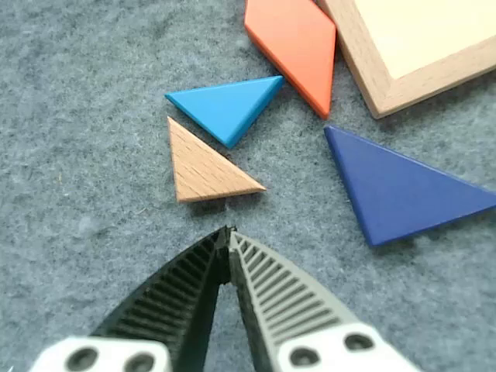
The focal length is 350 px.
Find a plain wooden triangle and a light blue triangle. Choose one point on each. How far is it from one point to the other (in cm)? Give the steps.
Plain wooden triangle: at (203, 166), depth ≈ 13.3 cm
Light blue triangle: at (227, 106), depth ≈ 13.4 cm
Difference across the image ≈ 2.5 cm
Depth difference = 13.4 - 13.3 = 0.1 cm
Distance = √(difference across the image² + depth difference²) = √(2.5² + 0.1²) = 2.5 cm
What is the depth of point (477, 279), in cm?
12.4
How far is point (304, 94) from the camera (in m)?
0.131
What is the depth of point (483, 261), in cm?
12.4
